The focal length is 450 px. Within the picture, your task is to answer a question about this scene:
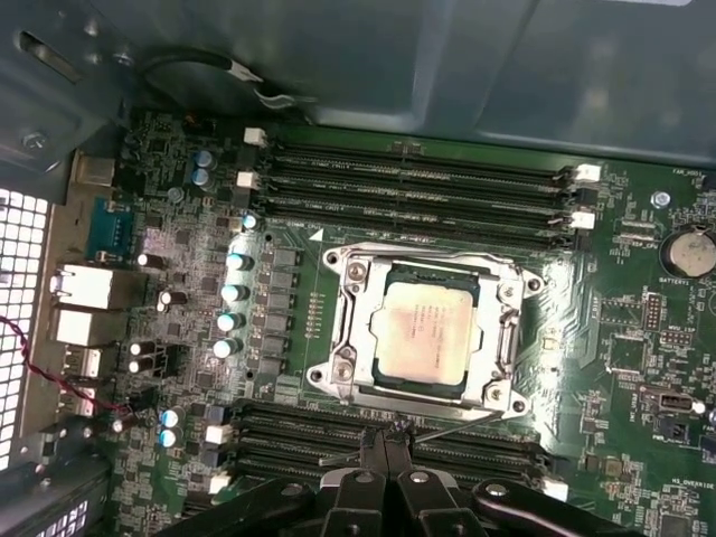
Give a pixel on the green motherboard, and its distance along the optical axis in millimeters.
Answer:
(627, 358), 202 millimeters

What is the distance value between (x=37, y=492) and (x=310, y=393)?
120 mm

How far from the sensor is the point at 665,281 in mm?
202

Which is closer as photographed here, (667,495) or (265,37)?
(265,37)

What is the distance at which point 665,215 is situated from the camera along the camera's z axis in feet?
0.667

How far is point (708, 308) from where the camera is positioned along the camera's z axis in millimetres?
200

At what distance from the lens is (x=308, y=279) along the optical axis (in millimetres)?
213

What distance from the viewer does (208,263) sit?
0.217 meters

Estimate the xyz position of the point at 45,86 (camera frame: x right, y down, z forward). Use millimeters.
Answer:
(-101, -61, 143)

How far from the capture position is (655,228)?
20.3 centimetres

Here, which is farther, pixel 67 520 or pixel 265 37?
pixel 67 520

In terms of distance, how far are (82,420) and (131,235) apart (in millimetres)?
92

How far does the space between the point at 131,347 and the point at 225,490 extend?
79mm

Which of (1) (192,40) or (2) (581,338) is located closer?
(1) (192,40)

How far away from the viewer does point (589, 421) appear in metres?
0.202

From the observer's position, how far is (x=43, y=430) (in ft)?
0.634

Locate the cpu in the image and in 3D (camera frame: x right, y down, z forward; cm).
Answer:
(424, 327), at (3.1, 2.4, 20.0)

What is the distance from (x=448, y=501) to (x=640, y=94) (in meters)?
0.147

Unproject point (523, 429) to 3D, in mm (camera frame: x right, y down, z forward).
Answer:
(77, 71, 203)
